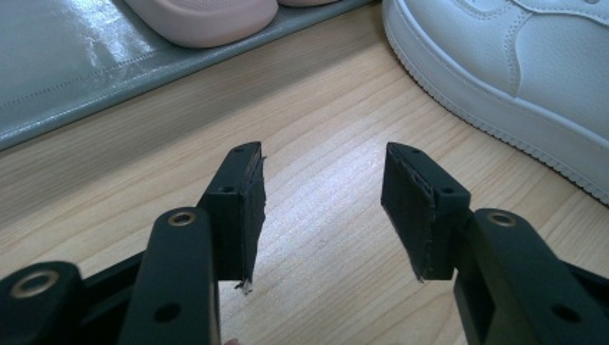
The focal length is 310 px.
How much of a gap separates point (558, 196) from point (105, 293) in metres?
0.238

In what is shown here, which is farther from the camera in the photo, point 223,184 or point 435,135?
point 435,135

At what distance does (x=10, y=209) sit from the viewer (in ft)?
0.499

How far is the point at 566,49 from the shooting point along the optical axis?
0.582 ft

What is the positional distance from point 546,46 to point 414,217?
0.167 m

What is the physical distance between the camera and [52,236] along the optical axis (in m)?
0.148

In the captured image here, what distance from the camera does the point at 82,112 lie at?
0.181m

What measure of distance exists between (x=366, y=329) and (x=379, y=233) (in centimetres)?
4.8

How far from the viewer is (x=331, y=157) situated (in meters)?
0.188

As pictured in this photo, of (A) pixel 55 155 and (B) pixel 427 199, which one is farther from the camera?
(A) pixel 55 155

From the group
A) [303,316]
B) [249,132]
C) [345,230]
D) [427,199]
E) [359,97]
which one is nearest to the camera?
[427,199]

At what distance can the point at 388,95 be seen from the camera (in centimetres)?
22.0

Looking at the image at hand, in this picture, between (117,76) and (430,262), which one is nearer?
(430,262)

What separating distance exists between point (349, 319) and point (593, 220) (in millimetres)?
164

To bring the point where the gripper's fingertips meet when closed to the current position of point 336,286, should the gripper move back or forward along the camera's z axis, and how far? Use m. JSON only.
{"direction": "forward", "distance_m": 0.040}

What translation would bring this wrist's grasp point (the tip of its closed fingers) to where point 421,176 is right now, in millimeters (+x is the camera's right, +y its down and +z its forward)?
(23, -1, -25)

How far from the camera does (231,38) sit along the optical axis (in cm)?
20.3

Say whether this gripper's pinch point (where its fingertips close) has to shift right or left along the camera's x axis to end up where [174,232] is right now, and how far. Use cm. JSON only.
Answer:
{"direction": "left", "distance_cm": 3.9}

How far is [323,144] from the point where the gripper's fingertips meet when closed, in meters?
0.083

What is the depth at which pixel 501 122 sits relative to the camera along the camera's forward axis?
207mm

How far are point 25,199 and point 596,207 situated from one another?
324 millimetres

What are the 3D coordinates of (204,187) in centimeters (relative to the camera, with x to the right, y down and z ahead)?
(-5.4, 0.8, 16.9)

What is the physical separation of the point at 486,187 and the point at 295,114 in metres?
0.127

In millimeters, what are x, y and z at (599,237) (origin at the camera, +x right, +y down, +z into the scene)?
(173, 38, 181)

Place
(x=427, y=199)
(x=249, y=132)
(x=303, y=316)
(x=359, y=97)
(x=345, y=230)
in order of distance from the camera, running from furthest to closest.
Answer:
(x=359, y=97) → (x=249, y=132) → (x=345, y=230) → (x=303, y=316) → (x=427, y=199)

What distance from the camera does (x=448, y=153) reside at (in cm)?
20.0

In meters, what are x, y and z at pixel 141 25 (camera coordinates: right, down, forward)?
(-0.117, -0.106, 0.222)
